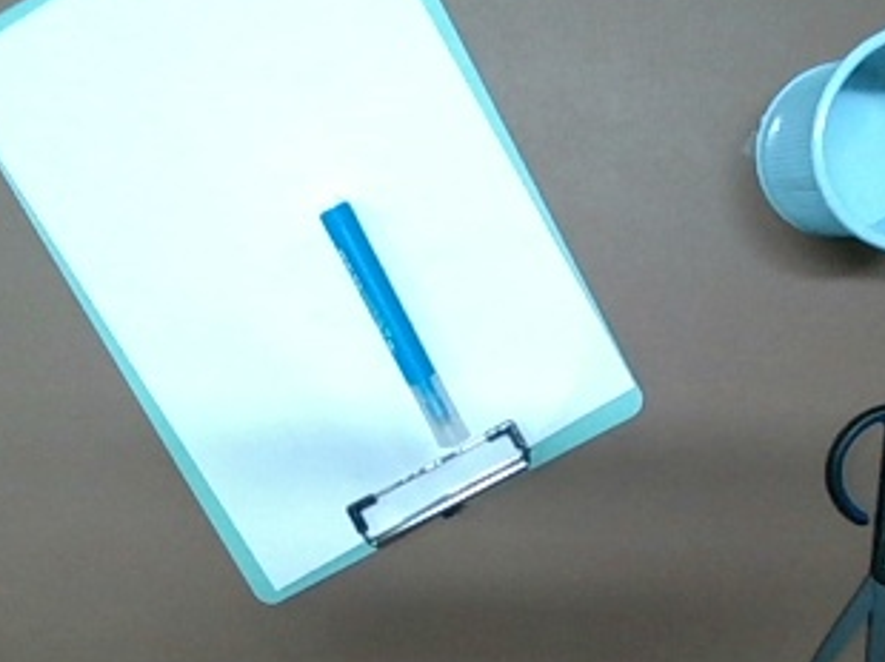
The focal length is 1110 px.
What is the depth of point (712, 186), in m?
0.537
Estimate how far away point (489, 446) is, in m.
0.552
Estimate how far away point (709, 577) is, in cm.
57.5
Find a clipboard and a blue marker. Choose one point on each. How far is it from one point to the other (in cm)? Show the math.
Clipboard: pixel (258, 67), depth ≈ 52.1 cm
Blue marker: pixel (346, 232), depth ≈ 52.4 cm
Offset in the image plane ≈ 8.9 cm
Depth offset = 52.4 - 52.1 = 0.3 cm
Total distance = √(offset in the image plane² + depth offset²) = √(8.9² + 0.3²) = 8.9 cm
